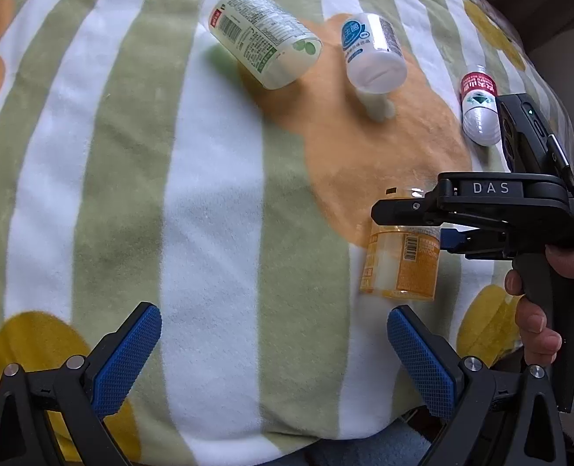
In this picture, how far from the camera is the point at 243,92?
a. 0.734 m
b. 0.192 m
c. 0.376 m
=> b.
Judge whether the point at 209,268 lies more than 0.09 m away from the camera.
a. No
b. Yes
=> b.
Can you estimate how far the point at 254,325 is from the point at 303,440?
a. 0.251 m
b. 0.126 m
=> b.
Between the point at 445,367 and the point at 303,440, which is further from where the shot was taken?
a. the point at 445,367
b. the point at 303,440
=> b.
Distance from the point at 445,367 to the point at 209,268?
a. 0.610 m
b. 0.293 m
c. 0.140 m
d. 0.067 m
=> c.
